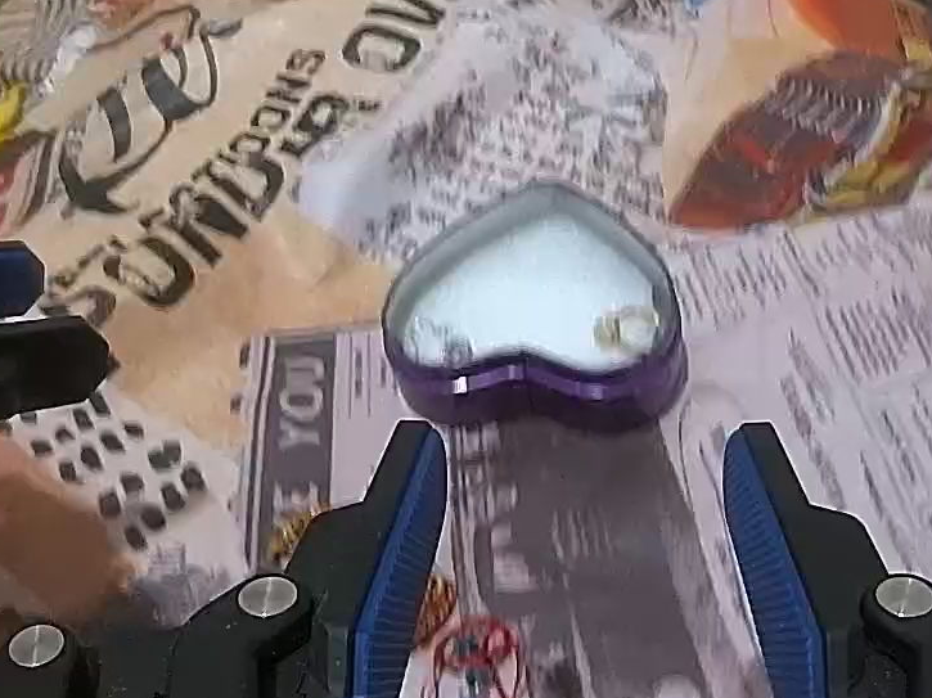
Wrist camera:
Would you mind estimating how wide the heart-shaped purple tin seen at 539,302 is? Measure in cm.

Approximately 10.0 centimetres.

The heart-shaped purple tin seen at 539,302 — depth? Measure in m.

Maybe 0.275 metres.

